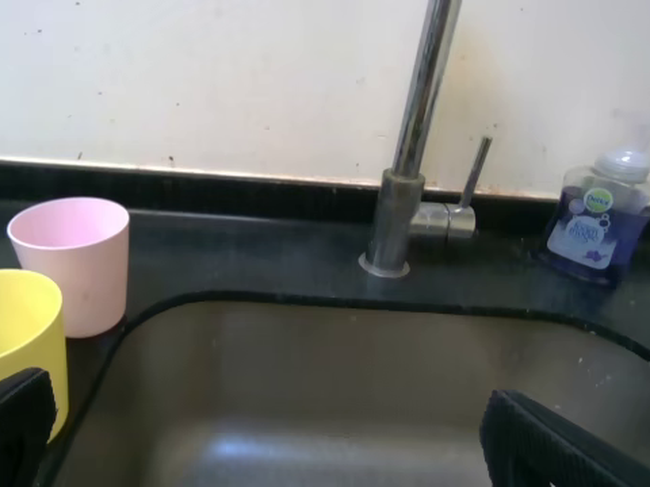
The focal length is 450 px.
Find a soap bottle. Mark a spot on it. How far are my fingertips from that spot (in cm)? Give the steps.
Where the fingertips would meet: at (268, 405), depth ≈ 9.7 cm
Soap bottle: at (601, 215), depth ≈ 42.0 cm
Forward = object depth − fingertip depth = 42.0 − 9.7 = 32.3 cm
Right of the fingertips ≈ 31.9 cm
Down from the fingertips ≈ -6.5 cm
Total distance = √(forward² + right² + down²) = √(32.3² + 31.9² + (-6.5)²) = 45.9 cm
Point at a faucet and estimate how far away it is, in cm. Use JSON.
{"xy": [419, 135], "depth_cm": 36.7}
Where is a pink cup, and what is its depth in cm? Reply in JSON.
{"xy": [76, 264], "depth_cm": 27.5}
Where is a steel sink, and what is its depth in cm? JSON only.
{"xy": [379, 392], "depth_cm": 42.1}
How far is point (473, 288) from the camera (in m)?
0.405
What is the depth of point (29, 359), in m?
0.205
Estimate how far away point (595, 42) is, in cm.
43.1
